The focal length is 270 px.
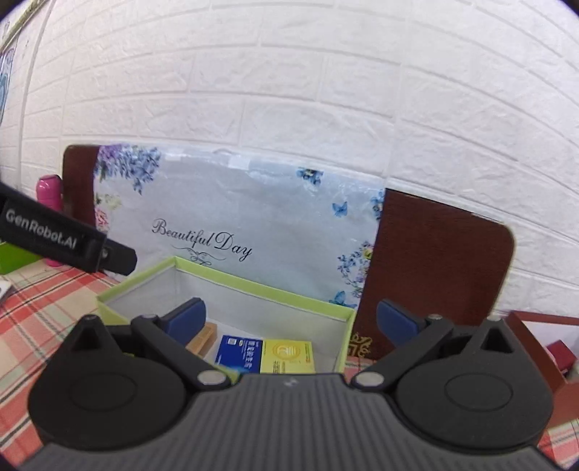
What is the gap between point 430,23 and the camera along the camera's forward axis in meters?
0.24

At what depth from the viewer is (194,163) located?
0.35 meters

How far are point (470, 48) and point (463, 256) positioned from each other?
29.2 centimetres

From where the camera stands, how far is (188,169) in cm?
35.0

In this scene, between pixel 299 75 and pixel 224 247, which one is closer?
pixel 299 75

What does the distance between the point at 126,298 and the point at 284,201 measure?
24.0cm

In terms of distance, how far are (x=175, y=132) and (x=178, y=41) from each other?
6.28 inches

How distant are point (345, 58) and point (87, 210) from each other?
52.1cm

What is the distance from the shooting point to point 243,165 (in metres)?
0.33

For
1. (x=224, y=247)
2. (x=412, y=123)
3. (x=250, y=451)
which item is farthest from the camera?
(x=224, y=247)

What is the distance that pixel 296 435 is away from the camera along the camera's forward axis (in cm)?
4.0

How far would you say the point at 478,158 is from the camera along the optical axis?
0.28 m

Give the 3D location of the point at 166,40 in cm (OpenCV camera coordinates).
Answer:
(-20.6, -32.2, 32.6)

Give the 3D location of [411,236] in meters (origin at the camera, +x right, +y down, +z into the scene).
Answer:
(0.150, 0.002, 0.310)

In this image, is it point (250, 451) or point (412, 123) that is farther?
point (412, 123)

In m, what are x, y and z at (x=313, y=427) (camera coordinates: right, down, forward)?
(0.004, 0.037, 0.042)

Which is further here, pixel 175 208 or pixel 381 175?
pixel 175 208

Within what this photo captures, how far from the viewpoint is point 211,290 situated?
37.8 cm

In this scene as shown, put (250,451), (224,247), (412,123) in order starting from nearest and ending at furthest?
(250,451), (412,123), (224,247)

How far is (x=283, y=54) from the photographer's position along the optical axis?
0.996ft

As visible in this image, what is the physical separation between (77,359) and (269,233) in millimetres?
301

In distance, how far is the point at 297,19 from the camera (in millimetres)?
283

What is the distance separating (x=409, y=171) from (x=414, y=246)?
0.10 m
